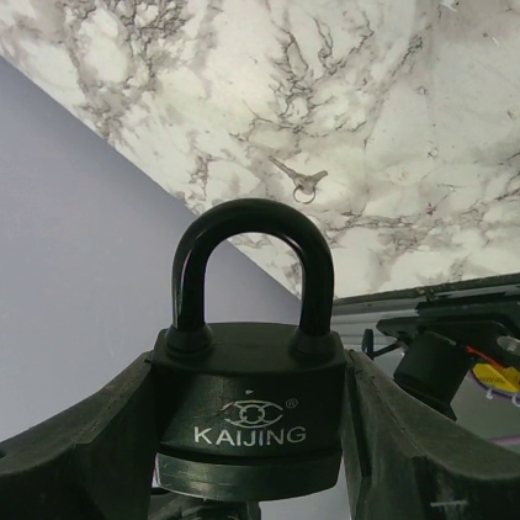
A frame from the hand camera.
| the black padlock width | 5.4 cm |
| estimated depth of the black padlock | 12.8 cm |
